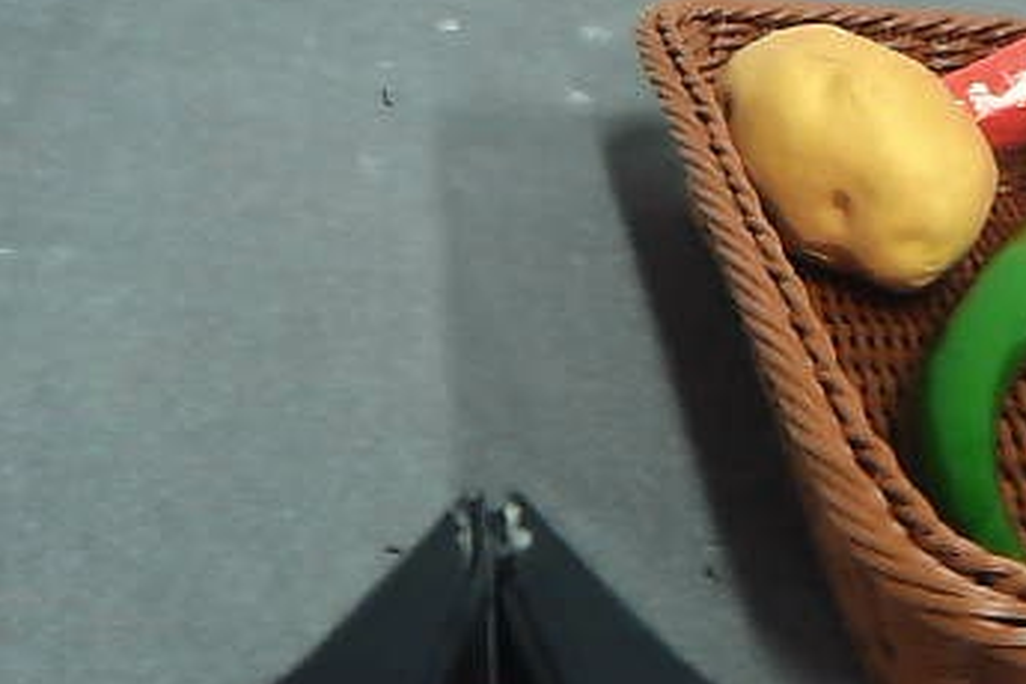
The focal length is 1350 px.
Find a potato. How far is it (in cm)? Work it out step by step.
Position in the image: (869, 168)
Opposite edges: (795, 28), (934, 278)
Apparent span = sqrt((934 - 795)^2 + (278 - 28)^2) = 286 px
Real span: about 8.2 cm
Distance from the camera = focal length * real span / apparent span = 1350 * 8.2 / 286 = 38.7 cm
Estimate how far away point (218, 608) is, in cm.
28.3
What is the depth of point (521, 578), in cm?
10.9
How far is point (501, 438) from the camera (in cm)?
34.1
